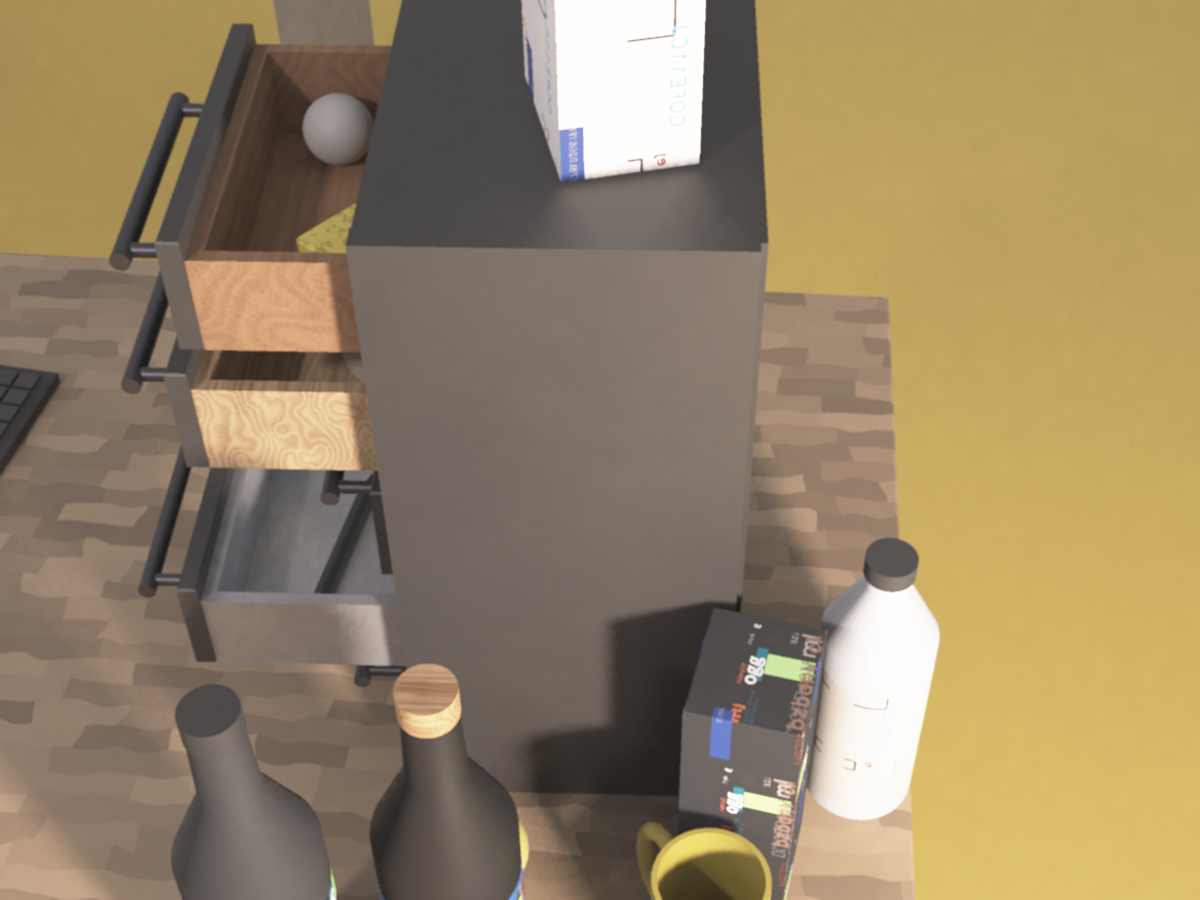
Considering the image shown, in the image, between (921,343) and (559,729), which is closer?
(559,729)

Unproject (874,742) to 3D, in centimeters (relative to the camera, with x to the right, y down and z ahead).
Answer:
(16.5, 17.6, 102.7)

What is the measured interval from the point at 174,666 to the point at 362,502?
18.4 cm

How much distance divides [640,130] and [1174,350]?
6.196 feet

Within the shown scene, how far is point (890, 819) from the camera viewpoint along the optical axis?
1.09m

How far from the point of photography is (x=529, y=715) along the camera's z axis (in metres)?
1.04

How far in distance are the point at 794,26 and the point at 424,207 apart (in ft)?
8.11

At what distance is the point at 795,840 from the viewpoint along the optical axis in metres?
1.04

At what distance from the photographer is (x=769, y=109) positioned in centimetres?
296.2

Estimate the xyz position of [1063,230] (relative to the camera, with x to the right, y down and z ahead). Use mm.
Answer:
(736, -348, 2715)

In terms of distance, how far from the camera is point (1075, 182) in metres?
2.80

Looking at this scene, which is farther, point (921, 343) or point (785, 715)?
point (921, 343)

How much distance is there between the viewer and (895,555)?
0.96 m

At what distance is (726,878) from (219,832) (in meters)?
0.31

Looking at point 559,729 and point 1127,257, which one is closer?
point 559,729

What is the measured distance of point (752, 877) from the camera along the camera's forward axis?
96.0cm

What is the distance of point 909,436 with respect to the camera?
239.0 cm
